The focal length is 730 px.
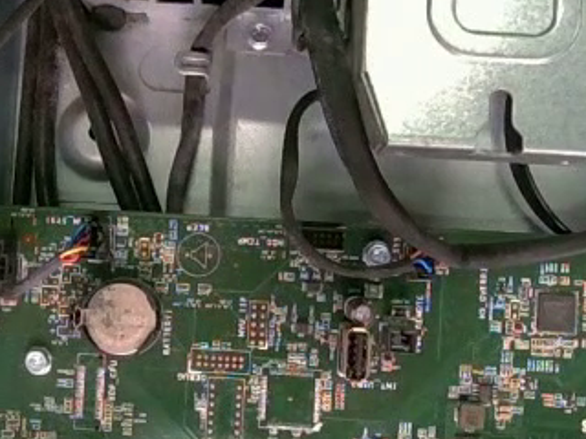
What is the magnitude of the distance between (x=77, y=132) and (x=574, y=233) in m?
0.148

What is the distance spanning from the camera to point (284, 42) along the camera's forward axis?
22.2cm

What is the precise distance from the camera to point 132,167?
0.217 metres

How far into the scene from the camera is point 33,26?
0.216 m

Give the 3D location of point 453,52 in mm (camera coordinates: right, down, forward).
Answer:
(28, -29, 128)

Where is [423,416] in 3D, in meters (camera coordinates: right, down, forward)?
(0.037, 0.056, 0.206)

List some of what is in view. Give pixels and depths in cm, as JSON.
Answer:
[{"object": "coin battery", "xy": [119, 317], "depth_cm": 19.7}]

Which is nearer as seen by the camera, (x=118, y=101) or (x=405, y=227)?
(x=405, y=227)

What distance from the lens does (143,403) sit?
20.2 centimetres

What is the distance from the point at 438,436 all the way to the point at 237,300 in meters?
0.069

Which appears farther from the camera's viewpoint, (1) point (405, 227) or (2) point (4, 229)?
(2) point (4, 229)

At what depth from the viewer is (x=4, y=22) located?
186 mm

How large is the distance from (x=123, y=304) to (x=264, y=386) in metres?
0.046

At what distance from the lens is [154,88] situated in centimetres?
22.6

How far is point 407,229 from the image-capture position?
0.160 m

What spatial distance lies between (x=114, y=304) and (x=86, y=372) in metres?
0.023

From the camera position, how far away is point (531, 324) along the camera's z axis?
0.684 ft
